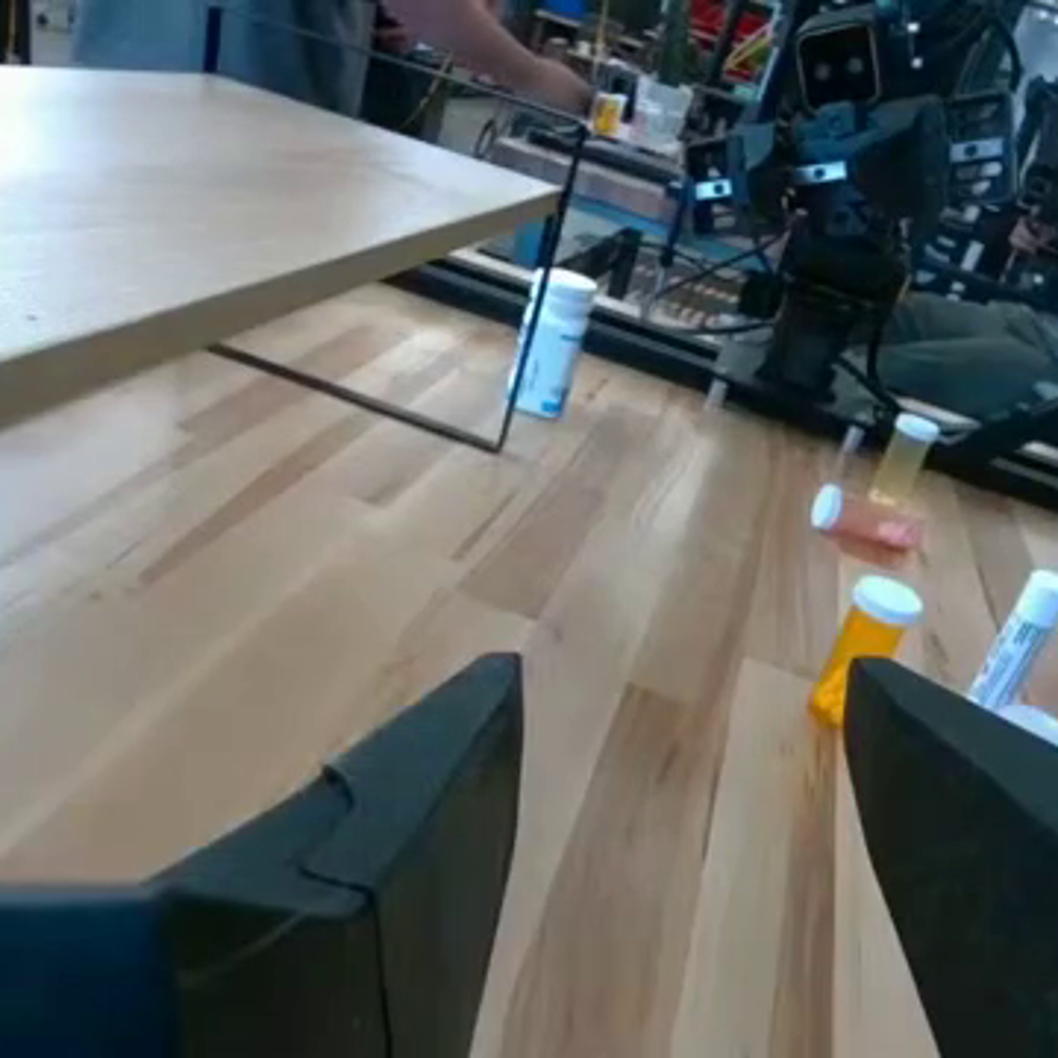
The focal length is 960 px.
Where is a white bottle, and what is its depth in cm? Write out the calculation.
Pixel: (545, 362)
Edges: (531, 413), (567, 271)
Apparent size = √((567 - 531)² + (413 - 271)²) = 146 px
Real size ≈ 9.0 cm
Depth = focal length · real size / apparent size = 960 · 9.0 / 146 = 59.2 cm
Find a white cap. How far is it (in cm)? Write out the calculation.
Pixel: (886, 598)
Edges: (855, 585), (918, 616)
Apparent size = √((918 - 855)² + (616 - 585)²) = 70 px
Real size ≈ 2.7 cm
Depth = focal length · real size / apparent size = 960 · 2.7 / 70 = 37.0 cm
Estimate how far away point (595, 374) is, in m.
0.704
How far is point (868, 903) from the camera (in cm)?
31.1
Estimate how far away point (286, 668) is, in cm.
33.3
